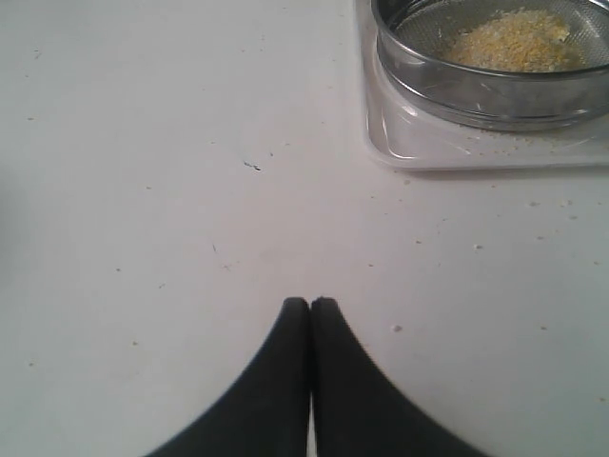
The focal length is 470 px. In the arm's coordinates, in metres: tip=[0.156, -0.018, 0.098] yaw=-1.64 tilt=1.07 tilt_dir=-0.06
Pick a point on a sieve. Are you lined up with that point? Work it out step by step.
Sieve: at (417, 29)
Where the gripper would land if lowered straight down: (310, 445)
Error right in the picture ≈ 0.098 m
Error up in the picture ≈ 0.335 m
Picture right, in the arm's axes = (cos(yaw), sin(yaw)) = (cos(-1.64), sin(-1.64)) = (-0.069, -0.998)
Picture up, in the arm's axes = (-sin(yaw), cos(yaw)) = (0.998, -0.069)
Move = error right · picture right + error up · picture up = 0.098 · (-0.069, -0.998) + 0.335 · (0.998, -0.069) = (0.328, -0.121) m
New position = tip + move = (0.156, -0.018) + (0.328, -0.121) = (0.484, -0.139) m
Distance to move = √(0.328² + (-0.121)²) = 0.350 m
Lined up (within 0.02 m)? 0.350 ≥ 0.02, so no
